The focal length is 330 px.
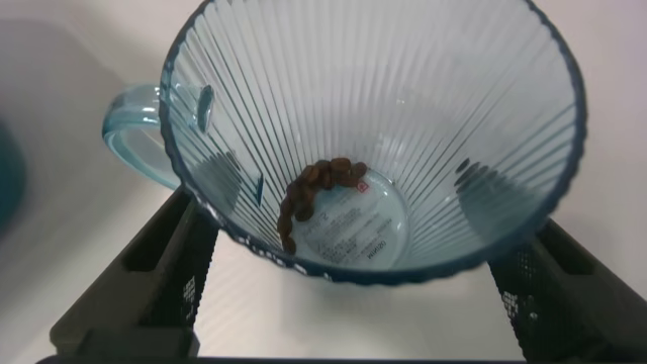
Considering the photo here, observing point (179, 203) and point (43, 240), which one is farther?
point (43, 240)

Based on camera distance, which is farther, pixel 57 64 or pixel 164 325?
pixel 57 64

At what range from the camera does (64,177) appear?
7.06 inches

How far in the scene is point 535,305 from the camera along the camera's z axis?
8.3 cm

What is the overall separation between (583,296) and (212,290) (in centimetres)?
14.0

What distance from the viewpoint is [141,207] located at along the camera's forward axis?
17.2 centimetres

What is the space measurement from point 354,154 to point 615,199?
0.141m

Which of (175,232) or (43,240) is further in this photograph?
(43,240)

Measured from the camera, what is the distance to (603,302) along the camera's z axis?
0.234ft

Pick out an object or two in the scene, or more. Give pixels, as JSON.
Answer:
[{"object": "cup", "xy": [475, 111]}]

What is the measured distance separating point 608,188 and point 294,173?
0.168 m

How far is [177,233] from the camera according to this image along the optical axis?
89mm

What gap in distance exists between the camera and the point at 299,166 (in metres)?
0.162

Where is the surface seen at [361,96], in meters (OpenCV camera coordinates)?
(0.018, -0.040, 0.148)

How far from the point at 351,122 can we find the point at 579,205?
0.424 feet

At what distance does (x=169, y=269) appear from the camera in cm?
7.9

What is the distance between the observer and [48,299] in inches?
6.07

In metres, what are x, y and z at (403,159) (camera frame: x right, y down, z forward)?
(0.040, -0.013, 0.160)
